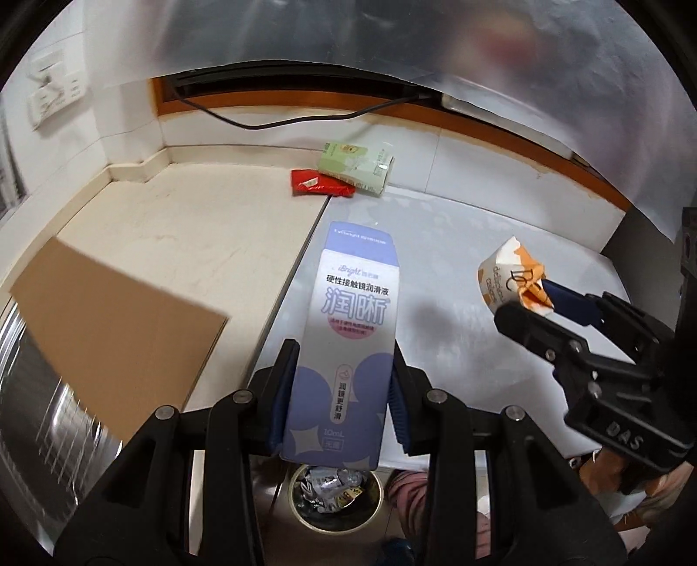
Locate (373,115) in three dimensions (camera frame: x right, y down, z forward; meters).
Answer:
(0.045, -0.236, 0.349)

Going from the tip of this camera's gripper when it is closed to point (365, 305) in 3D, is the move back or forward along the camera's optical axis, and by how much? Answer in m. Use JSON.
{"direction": "back", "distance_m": 0.033}

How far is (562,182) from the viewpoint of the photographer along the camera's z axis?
32.2 cm

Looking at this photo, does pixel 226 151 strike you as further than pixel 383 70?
Yes

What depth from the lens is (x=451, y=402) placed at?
2.67 inches

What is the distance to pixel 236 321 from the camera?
0.24m

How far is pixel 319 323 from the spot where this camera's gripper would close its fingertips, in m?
0.04

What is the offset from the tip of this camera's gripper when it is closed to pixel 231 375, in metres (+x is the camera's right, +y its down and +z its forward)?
(-0.095, 0.052, 0.074)

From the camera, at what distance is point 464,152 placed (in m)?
0.35

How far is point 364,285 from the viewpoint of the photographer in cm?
10.1

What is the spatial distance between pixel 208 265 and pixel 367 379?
0.859 ft

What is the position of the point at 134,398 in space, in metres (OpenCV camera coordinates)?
(-0.188, 0.112, 0.169)

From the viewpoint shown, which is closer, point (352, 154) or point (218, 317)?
point (218, 317)

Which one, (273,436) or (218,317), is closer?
(273,436)

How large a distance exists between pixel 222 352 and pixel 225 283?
8.1 centimetres

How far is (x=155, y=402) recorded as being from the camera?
0.17 m

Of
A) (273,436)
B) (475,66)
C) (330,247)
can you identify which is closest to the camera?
(273,436)

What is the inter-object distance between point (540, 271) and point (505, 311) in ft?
0.10

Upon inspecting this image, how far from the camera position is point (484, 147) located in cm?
33.5

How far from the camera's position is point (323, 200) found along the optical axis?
15.04 inches

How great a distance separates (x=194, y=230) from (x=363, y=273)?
1.027ft

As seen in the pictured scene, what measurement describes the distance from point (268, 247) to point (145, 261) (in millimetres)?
171

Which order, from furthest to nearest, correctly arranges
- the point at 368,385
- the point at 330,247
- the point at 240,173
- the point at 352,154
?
1. the point at 240,173
2. the point at 352,154
3. the point at 330,247
4. the point at 368,385

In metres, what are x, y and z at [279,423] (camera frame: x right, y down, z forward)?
(-0.019, 0.046, 0.072)

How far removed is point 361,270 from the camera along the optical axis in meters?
0.10

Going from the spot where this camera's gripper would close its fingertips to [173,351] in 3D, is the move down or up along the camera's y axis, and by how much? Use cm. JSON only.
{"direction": "down", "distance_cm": 3.7}

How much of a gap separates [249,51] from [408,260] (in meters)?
0.34
